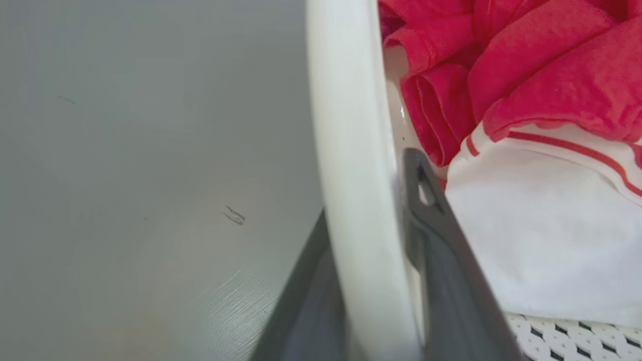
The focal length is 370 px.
From the camera's viewpoint, the farther of the spot at [613, 167] and the spot at [247, 146] is the spot at [247, 146].
Given the spot at [453, 47] and the spot at [89, 354], the farther one from the lens is the spot at [89, 354].
Between the spot at [568, 58] and the spot at [542, 292], the one lying at greater depth is the spot at [542, 292].
In this image, the depth of the spot at [489, 100] is roughly 16cm.
The 3D distance between the spot at [568, 58] and the spot at [453, 47] comes to 5cm.
